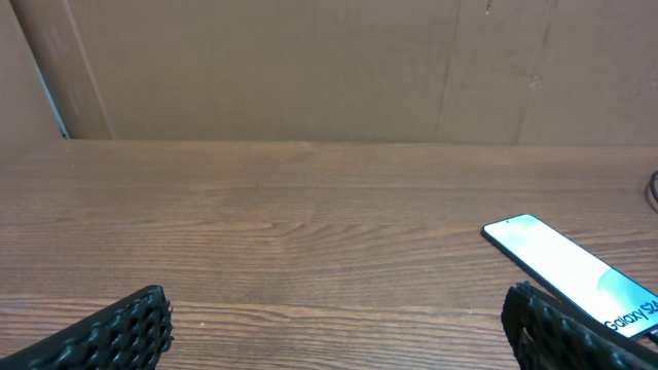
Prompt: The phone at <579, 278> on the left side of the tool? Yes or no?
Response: No

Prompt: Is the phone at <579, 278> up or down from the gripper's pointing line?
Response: Down

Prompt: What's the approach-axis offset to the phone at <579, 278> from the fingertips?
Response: 17.2 cm

